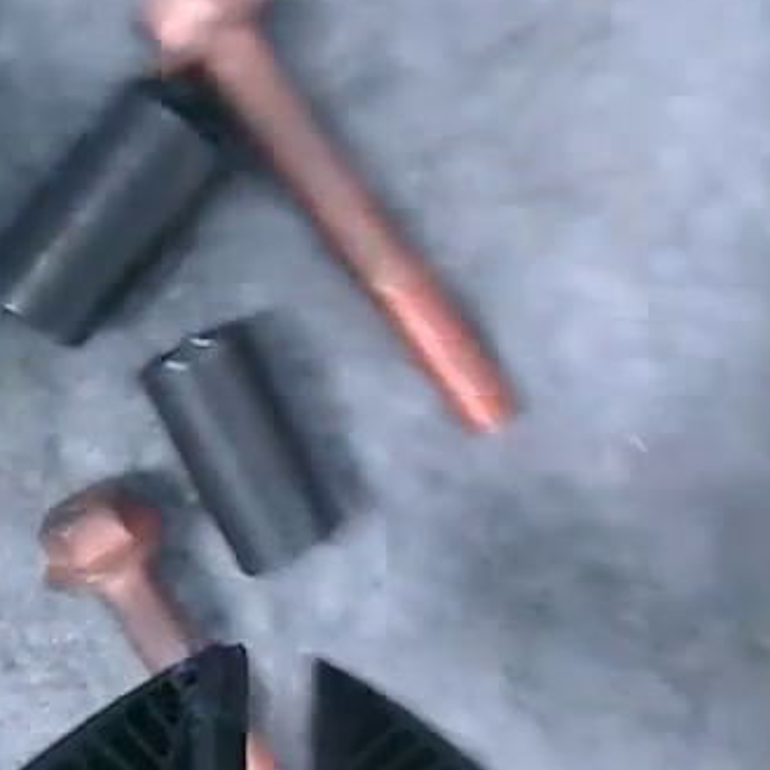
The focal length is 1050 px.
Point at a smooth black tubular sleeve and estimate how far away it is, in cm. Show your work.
Pixel: (221, 408)
Endpoints: (195, 335), (288, 560)
Span in pixels = sqrt((288 - 195)^2 + (560 - 335)^2) = 243 px
Actual span: about 3.4 cm
Depth = focal length * actual span / span in pixels = 1050 * 3.4 / 243 = 14.7 cm
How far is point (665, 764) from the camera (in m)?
0.184
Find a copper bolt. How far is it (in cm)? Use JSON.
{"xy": [200, 10], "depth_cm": 13.1}
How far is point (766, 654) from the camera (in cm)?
17.8
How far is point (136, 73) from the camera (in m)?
0.147
